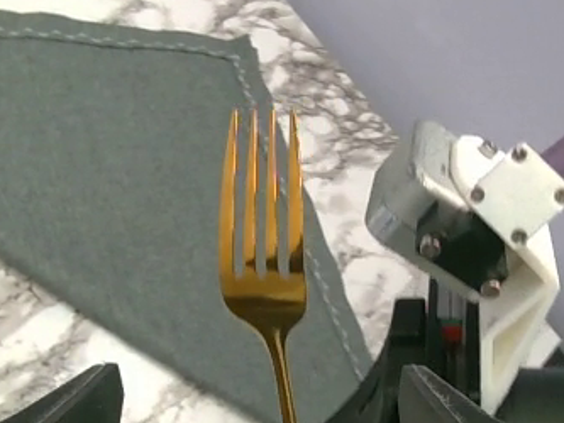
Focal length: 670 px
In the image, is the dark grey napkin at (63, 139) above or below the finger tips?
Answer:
Above.
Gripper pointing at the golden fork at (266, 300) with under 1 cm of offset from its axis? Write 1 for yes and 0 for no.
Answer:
0
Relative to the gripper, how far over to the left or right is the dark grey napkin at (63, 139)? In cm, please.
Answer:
Left: 16.9 cm.
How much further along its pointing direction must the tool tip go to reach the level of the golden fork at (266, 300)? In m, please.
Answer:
Approximately 0.046 m.
